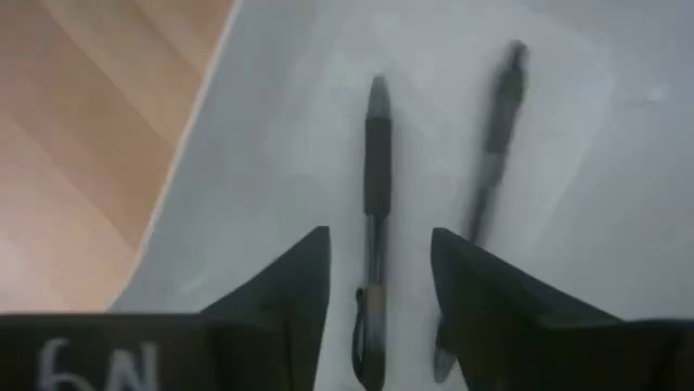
How far into the scene is the white bin at 607,163, counting from the camera? I need it in cm. Answer in JSON.
Answer:
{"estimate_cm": 13.6}
Give the horizontal offset in the image from the fingertips to the white bin at 607,163. I need it in cm. Answer in JSON. Use signs: + is right.
Answer:
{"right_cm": 9.1}
For the gripper to line up with the white bin at 607,163, what vertical move in the gripper frame is needed? I need it in cm. Answer in JSON. Positive means up.
Answer:
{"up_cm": 2.0}
